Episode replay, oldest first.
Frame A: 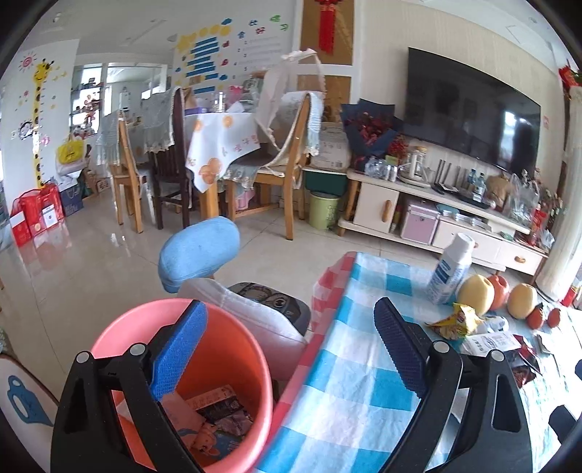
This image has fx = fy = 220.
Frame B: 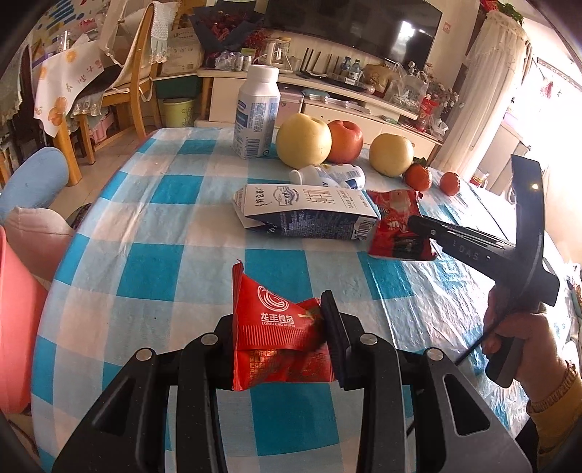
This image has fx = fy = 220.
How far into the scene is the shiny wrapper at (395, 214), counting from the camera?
Estimated at 229mm.
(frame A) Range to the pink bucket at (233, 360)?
Roughly 254mm from the viewpoint.
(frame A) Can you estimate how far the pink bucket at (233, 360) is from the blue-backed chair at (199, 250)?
303mm or so.
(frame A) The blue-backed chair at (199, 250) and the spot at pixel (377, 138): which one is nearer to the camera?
The blue-backed chair at (199, 250).
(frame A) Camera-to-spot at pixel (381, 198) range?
It's roughly 1290mm from the lens.
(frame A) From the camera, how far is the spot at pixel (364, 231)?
About 1417mm from the camera.
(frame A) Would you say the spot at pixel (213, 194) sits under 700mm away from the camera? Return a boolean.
False
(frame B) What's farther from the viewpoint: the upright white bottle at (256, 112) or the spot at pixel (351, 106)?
The spot at pixel (351, 106), I'd say.
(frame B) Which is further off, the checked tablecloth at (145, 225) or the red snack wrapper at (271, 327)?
The checked tablecloth, by depth.
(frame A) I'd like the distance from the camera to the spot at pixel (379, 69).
I'd estimate 1155mm.
